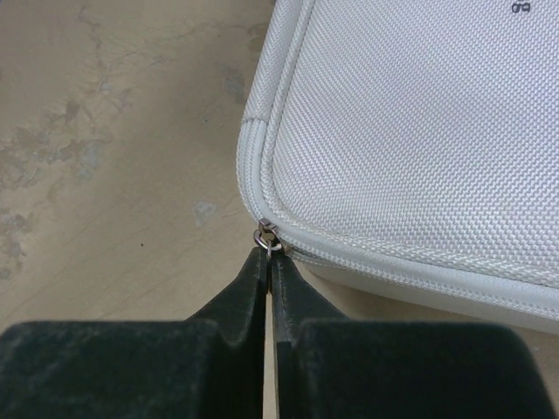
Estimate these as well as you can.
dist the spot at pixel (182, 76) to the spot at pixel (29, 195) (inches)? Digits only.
5.9
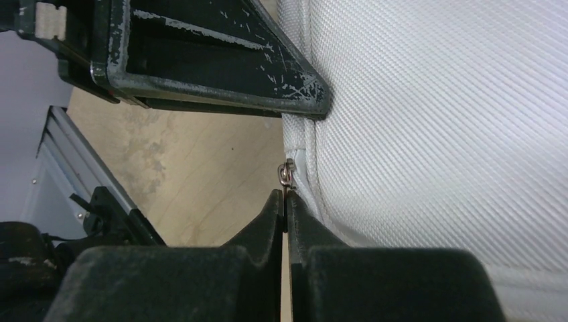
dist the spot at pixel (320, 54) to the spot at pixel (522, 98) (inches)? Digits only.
3.3
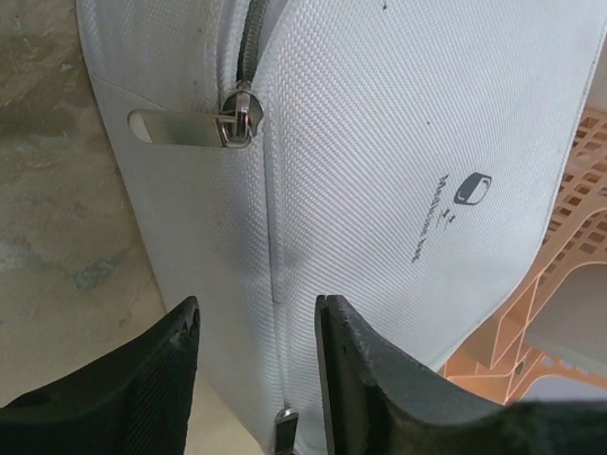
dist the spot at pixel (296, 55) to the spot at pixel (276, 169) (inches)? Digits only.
1.2
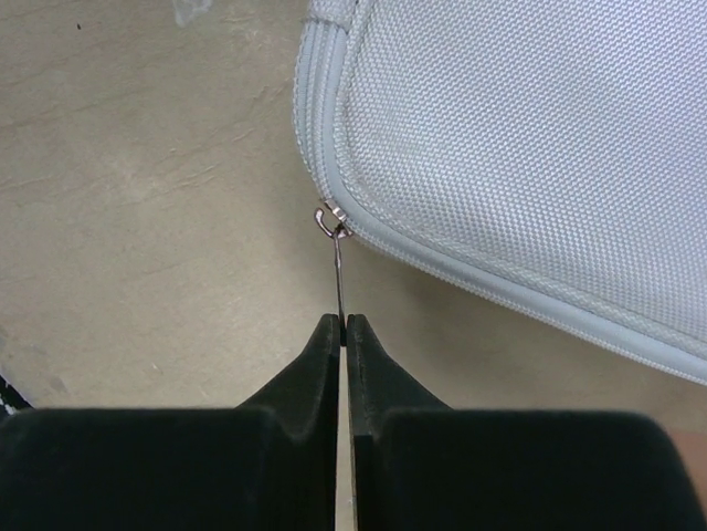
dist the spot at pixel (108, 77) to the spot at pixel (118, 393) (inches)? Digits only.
5.8
